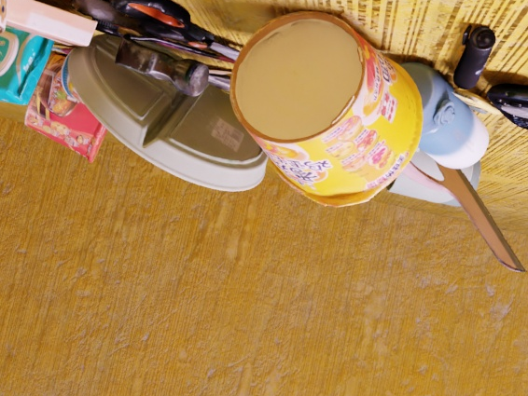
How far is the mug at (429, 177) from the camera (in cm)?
113.4
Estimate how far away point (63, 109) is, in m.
1.133
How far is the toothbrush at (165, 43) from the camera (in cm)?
88.2
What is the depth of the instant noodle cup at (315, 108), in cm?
67.6
